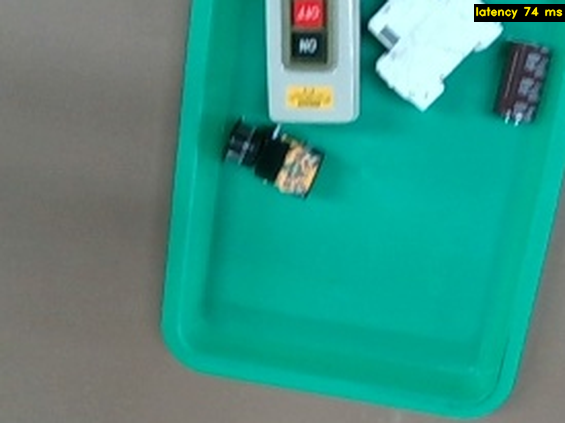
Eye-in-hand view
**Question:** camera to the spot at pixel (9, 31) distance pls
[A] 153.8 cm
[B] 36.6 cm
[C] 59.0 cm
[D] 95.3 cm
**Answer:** C

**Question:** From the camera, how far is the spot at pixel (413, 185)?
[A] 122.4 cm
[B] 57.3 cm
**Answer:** B

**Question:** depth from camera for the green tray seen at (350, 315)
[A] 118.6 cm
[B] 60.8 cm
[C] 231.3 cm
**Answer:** B

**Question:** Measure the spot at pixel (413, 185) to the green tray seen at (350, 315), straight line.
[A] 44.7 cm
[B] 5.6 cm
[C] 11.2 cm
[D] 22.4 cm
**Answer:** C

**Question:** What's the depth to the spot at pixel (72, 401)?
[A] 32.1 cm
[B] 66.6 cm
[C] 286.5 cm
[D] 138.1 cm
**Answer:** B

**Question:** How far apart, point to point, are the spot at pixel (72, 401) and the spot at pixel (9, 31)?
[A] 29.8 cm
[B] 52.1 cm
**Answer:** A

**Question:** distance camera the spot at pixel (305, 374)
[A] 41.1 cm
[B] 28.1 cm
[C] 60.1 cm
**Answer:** C

